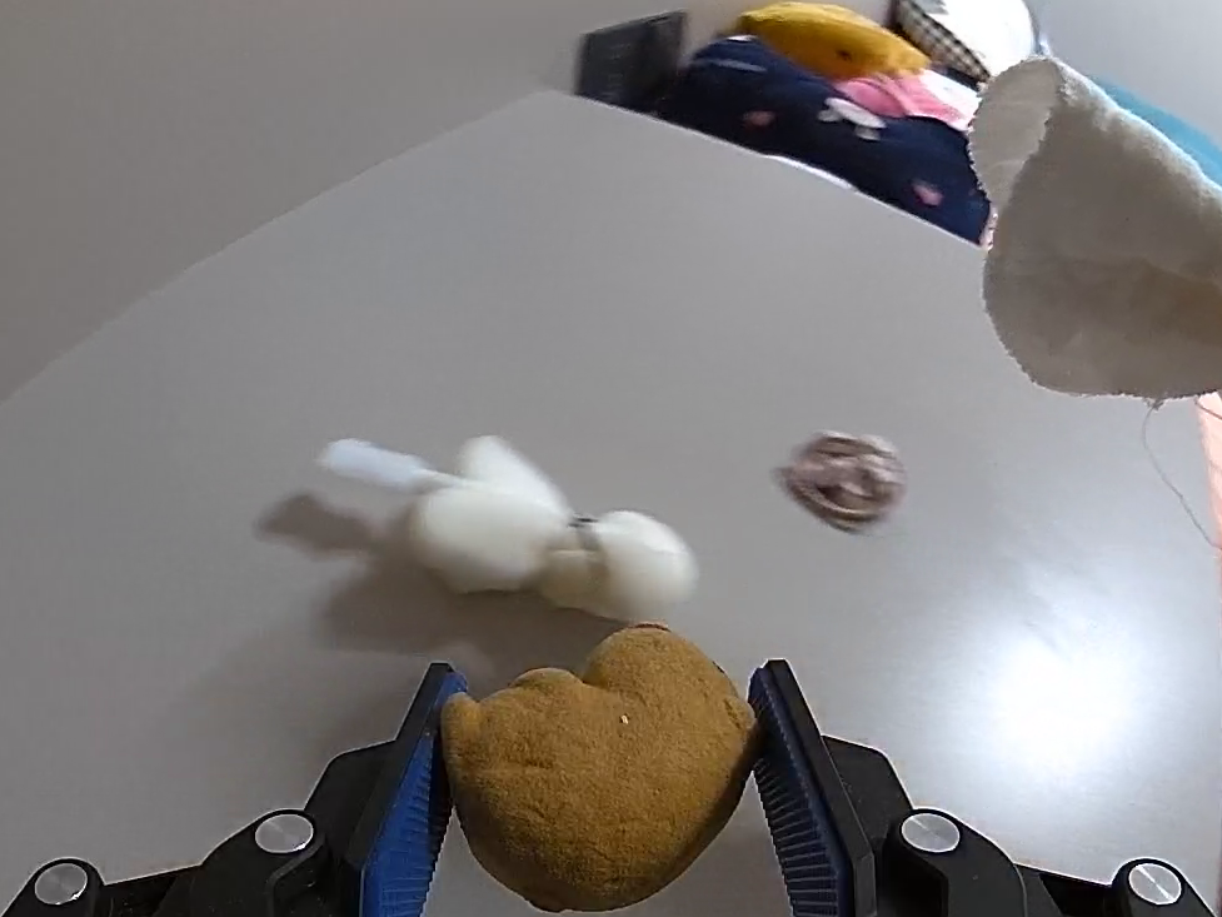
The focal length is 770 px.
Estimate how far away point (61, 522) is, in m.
0.22
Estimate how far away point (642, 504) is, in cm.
25.9
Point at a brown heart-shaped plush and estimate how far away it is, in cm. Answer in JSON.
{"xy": [597, 795], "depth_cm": 9.2}
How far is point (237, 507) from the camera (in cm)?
23.6
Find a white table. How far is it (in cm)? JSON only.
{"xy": [171, 394], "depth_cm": 26.6}
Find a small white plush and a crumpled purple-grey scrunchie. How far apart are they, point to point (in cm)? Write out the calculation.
Small white plush: at (534, 544), depth ≈ 21.1 cm
Crumpled purple-grey scrunchie: at (841, 482), depth ≈ 26.5 cm
Difference across the image ≈ 10.4 cm
Depth difference = 26.5 - 21.1 = 5.4 cm
Straight-line distance = sqrt(difference across the image^2 + depth difference^2) = sqrt(10.4^2 + 5.4^2) = 11.7 cm
